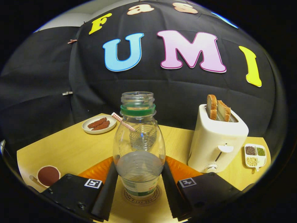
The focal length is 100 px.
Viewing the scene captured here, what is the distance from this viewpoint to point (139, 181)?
0.088 m

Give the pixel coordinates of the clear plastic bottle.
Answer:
[139,145]

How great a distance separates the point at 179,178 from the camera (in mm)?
76

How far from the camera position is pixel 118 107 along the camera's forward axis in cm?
68.2

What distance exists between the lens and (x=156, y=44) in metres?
0.440

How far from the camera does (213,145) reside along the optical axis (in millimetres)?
158

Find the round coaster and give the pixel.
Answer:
(140, 202)

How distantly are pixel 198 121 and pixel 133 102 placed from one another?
0.718ft

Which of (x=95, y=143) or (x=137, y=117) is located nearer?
(x=137, y=117)

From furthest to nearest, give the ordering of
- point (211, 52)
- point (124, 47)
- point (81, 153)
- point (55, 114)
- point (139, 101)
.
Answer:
1. point (55, 114)
2. point (124, 47)
3. point (211, 52)
4. point (81, 153)
5. point (139, 101)

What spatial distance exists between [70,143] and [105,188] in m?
0.451

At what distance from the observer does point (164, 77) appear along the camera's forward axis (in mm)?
494

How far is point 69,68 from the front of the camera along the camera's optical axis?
71.0 cm

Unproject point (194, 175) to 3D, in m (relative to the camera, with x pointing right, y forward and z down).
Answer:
(0.050, 0.077, 0.075)

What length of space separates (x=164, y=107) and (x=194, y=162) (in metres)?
0.390

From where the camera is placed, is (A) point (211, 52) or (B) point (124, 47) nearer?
(A) point (211, 52)

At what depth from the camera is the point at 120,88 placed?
0.626 metres

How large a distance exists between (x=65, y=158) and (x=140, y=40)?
773mm

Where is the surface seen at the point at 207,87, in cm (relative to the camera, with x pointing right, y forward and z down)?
(29.2, 42.4, -13.4)
